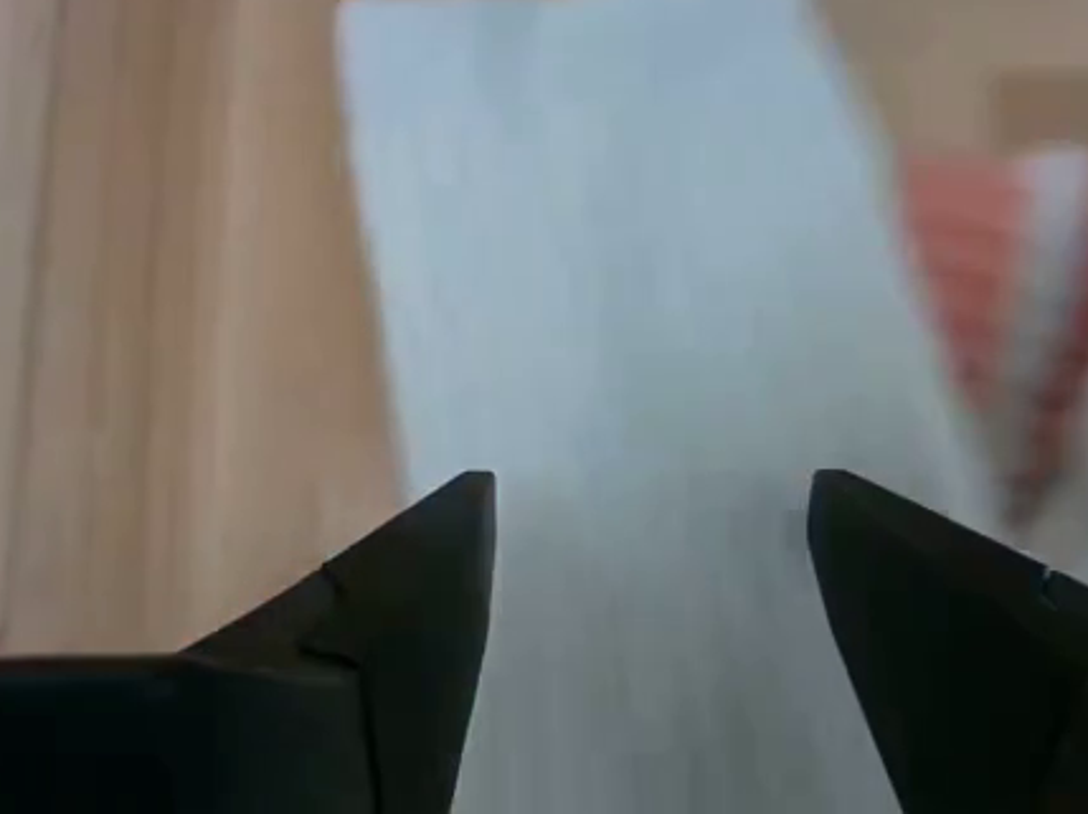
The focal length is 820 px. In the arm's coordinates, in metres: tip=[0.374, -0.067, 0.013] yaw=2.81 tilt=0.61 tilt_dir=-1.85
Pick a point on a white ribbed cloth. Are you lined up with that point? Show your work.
White ribbed cloth: at (635, 485)
Spot straight below the gripper: (660, 520)
Error right in the picture ≈ -0.004 m
Error up in the picture ≈ 0.006 m
Picture right, in the arm's axes = (cos(yaw), sin(yaw)) = (cos(2.81), sin(2.81)) = (-0.946, 0.326)
Picture up, in the arm's axes = (-sin(yaw), cos(yaw)) = (-0.326, -0.946)
Move = error right * picture right + error up * picture up = -0.004 * (-0.946, 0.326) + 0.006 * (-0.326, -0.946) = (0.002, -0.007) m
Target = tip + move = (0.374, -0.067) + (0.002, -0.007) = (0.376, -0.074) m
Distance to move = sqrt(0.002^2 + (-0.007)^2) = 0.007 m
Lined up (within 0.02 m)? 0.007 < 0.02, so yes
